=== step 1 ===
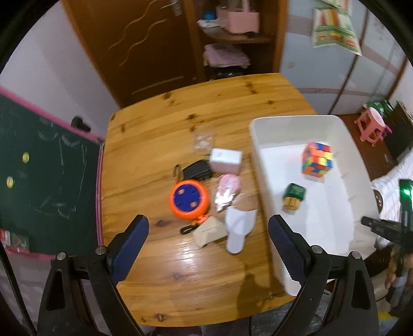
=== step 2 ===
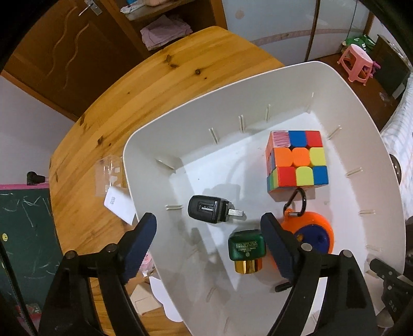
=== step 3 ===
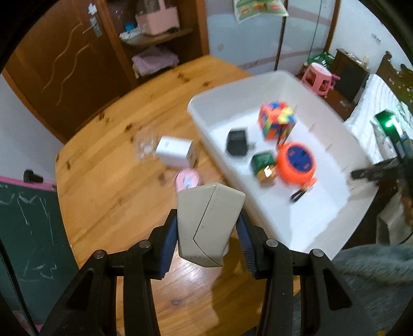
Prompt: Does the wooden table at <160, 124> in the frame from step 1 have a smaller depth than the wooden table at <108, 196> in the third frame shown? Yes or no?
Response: No

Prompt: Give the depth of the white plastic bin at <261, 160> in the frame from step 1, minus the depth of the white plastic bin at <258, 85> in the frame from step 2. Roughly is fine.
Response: 12 centimetres

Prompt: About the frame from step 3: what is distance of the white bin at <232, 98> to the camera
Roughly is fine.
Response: 28 centimetres

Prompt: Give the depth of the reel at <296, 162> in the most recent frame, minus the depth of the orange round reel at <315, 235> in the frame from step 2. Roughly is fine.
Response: 11 centimetres

